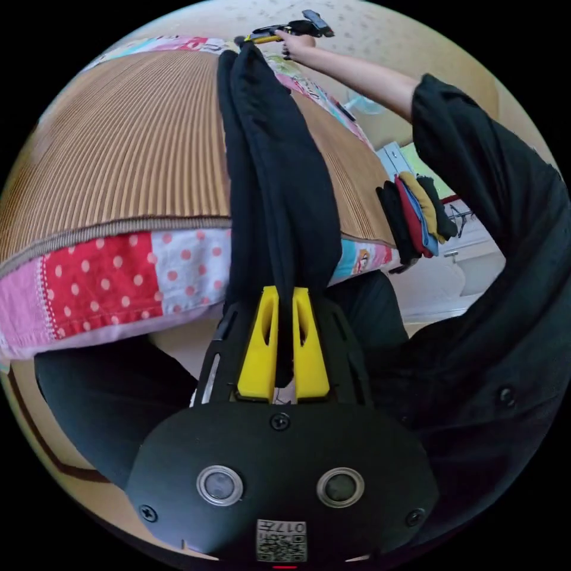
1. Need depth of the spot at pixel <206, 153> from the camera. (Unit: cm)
13.6
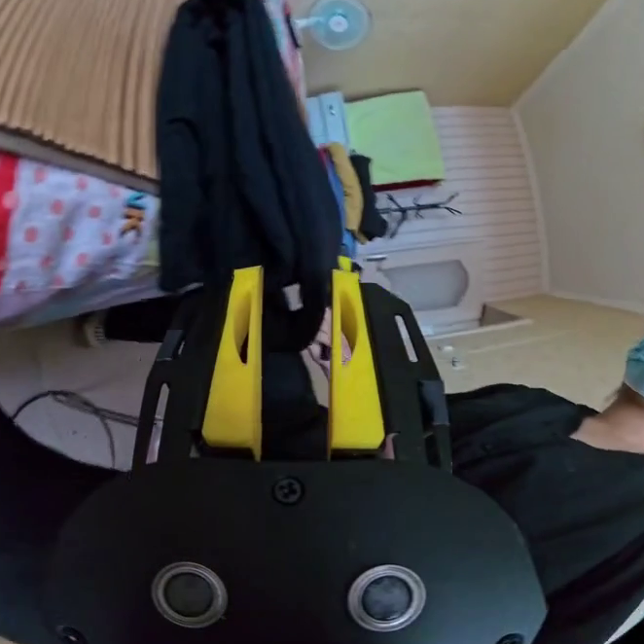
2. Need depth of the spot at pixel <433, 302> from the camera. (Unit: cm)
259.5
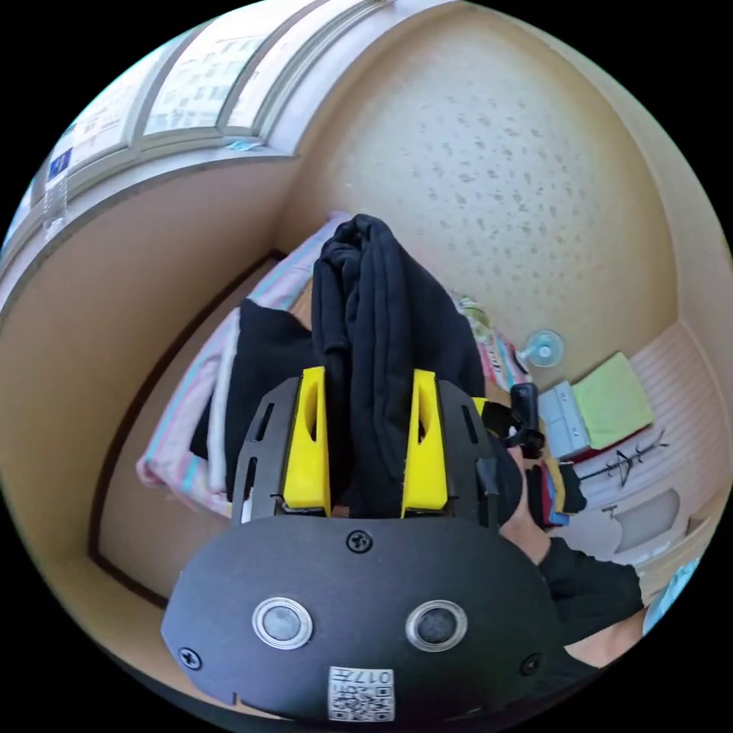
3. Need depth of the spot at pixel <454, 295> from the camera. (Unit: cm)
136.2
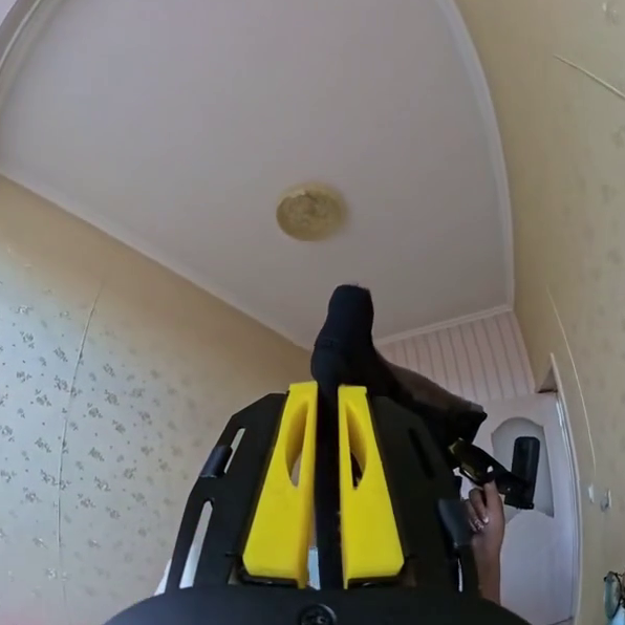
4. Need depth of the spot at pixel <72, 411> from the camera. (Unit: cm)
130.7
